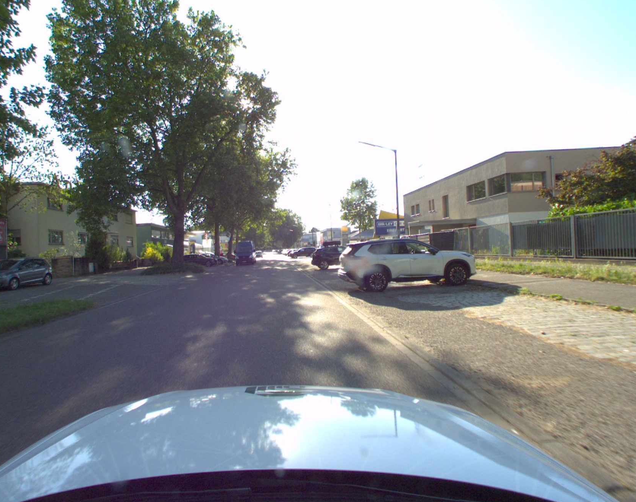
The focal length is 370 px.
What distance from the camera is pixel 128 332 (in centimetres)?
609

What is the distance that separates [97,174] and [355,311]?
2253 centimetres

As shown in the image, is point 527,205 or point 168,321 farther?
point 527,205

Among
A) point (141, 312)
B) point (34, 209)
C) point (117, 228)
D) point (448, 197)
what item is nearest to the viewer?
point (141, 312)

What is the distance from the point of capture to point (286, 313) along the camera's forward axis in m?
8.16

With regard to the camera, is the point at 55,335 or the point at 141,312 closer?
the point at 55,335

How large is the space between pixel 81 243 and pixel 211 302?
1108 inches

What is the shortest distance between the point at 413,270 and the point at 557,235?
9.64 m

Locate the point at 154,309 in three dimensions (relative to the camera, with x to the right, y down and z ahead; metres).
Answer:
(-4.08, 1.44, 8.70)

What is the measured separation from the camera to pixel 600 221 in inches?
637

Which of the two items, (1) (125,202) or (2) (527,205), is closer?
(1) (125,202)

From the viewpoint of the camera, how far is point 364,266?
1241 cm

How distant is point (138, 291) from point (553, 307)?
1343cm

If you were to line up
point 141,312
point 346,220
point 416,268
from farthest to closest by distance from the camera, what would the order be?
point 346,220 > point 416,268 > point 141,312

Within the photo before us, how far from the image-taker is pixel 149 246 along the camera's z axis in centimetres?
4951

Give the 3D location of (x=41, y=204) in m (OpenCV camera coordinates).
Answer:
(-24.09, -3.98, 29.12)

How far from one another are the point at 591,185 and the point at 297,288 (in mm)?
14123

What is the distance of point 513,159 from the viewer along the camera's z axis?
29757 millimetres

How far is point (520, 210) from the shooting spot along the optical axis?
2985cm

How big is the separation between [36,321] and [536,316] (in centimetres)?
1016

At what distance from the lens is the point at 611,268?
1298 cm

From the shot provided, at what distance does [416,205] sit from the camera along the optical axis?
47519 millimetres

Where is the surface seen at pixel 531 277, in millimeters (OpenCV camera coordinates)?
(6726, 836, 12954)
